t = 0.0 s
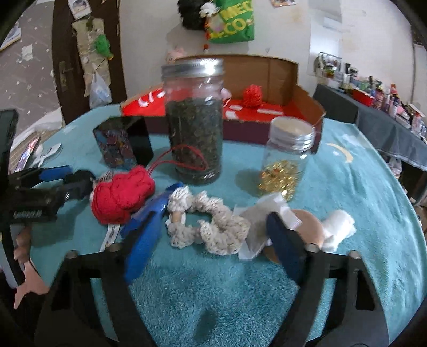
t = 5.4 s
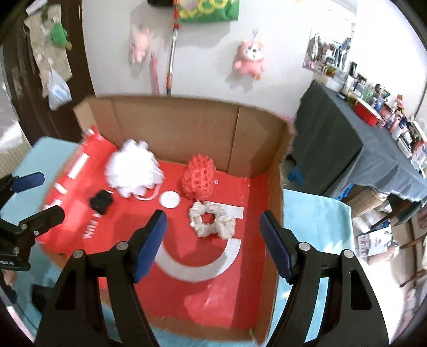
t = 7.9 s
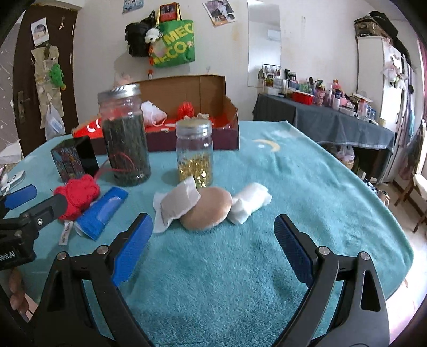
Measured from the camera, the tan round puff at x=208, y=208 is 14 cm away.
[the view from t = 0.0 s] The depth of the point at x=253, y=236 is 11 cm.
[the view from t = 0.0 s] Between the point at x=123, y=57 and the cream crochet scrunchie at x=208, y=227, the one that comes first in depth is the cream crochet scrunchie at x=208, y=227.
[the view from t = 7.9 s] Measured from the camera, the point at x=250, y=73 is 118 cm away.
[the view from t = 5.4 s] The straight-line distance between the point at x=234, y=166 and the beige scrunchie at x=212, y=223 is 11 cm.
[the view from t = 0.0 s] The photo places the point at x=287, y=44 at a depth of 87 cm.
